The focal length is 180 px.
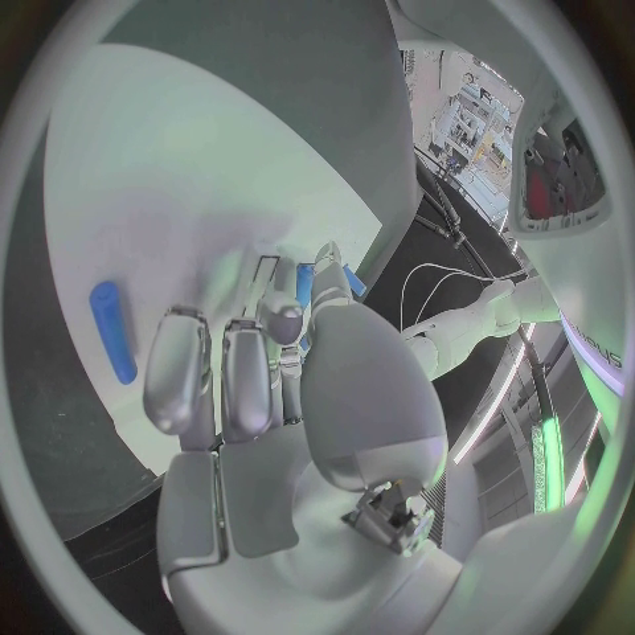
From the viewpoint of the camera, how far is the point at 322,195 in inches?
5.41

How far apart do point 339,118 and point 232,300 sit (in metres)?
0.137

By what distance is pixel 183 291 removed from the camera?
0.290 ft

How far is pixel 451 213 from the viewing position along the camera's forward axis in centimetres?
50.7

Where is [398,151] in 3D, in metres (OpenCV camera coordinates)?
(0.124, -0.188, 0.192)

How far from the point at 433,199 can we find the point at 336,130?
2.356ft

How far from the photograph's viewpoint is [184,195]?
0.062m

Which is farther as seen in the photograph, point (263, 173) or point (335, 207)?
point (335, 207)

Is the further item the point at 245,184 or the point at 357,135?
the point at 357,135

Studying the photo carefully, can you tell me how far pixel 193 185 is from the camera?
2.49 inches

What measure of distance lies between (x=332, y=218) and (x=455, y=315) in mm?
379

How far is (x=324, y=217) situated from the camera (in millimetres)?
159

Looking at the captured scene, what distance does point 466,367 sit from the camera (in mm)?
868

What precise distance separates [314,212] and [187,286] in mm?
109

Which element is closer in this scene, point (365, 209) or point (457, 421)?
point (365, 209)

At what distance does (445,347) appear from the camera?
32.9 centimetres

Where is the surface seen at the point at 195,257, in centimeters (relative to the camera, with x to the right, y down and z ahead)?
(-6.4, -2.7, 8.4)
